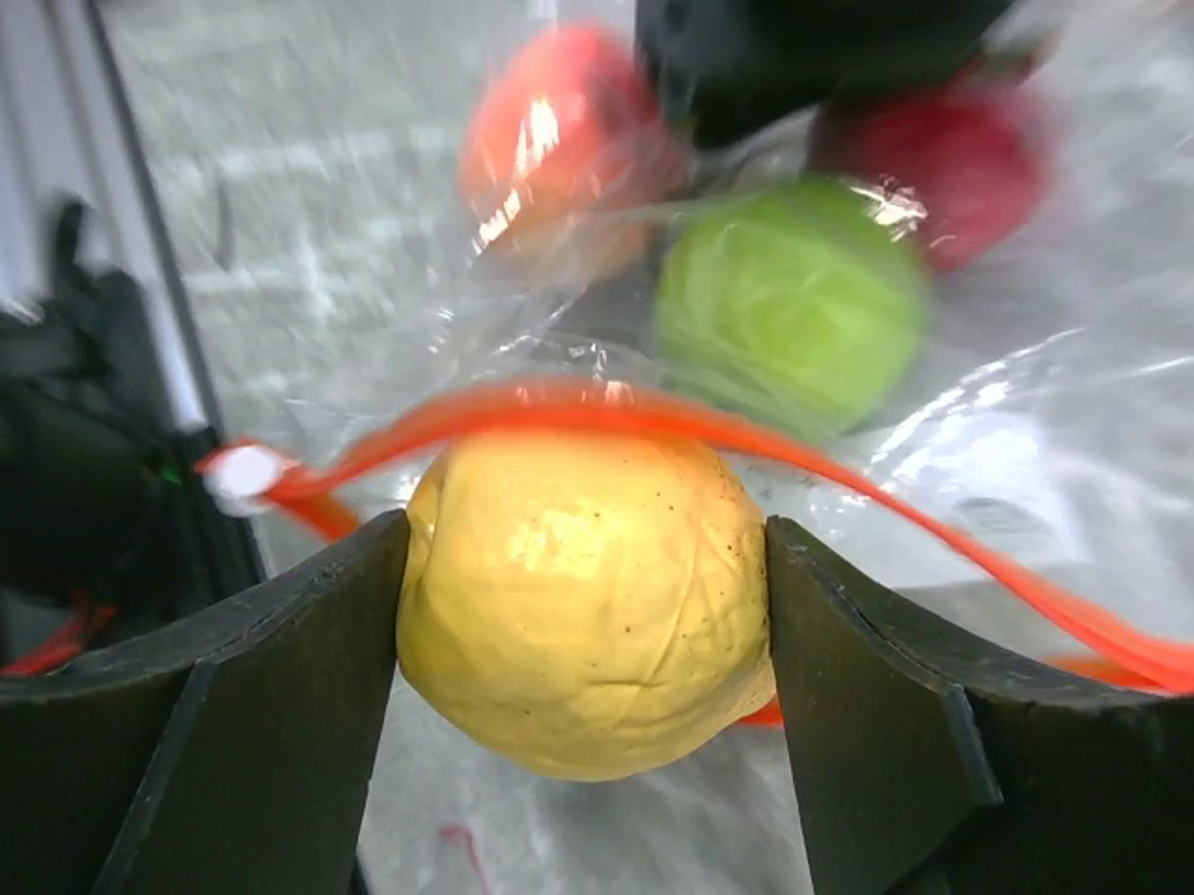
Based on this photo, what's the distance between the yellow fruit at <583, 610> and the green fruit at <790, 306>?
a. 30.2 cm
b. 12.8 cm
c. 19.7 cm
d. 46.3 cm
b
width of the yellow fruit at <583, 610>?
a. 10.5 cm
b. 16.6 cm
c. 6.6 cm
c
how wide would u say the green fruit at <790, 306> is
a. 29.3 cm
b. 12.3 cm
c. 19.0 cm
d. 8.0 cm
d
